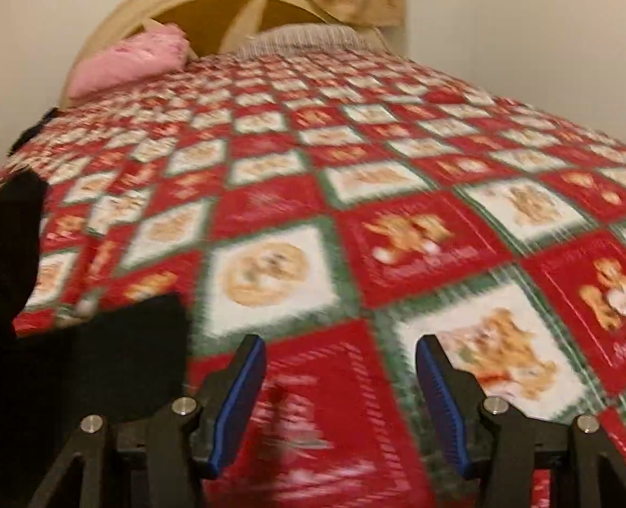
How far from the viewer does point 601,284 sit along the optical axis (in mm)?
136

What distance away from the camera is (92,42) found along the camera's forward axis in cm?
124.6

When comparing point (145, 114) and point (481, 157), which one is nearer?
point (481, 157)

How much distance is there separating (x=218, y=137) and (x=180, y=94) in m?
0.50

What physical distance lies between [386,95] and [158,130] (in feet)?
1.50

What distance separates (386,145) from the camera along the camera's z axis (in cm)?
38.1

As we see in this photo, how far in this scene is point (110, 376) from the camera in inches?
5.88

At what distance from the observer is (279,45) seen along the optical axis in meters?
1.26

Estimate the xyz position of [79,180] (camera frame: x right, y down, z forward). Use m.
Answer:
(-0.372, -0.115, 0.422)

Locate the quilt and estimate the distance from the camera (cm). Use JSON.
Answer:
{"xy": [403, 233], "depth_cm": 19.9}

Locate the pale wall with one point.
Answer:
(591, 22)

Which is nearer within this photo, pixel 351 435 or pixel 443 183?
pixel 351 435

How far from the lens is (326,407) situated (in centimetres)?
13.1

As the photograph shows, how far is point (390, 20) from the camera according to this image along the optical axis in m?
1.47

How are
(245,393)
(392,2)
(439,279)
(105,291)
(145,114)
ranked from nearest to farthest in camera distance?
(245,393) < (439,279) < (105,291) < (145,114) < (392,2)

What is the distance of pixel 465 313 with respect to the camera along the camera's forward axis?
0.15 meters

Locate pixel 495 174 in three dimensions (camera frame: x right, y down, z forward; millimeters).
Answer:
(161, -72, 257)

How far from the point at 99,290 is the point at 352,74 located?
2.718 feet

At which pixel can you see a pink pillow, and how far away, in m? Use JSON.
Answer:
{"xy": [132, 63], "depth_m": 1.103}

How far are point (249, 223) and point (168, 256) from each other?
0.07 meters
